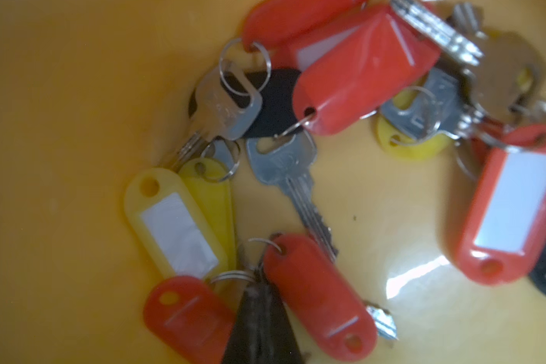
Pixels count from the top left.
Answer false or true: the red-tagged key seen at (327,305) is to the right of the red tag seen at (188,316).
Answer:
true
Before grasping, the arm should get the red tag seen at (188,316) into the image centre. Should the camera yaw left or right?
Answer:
left
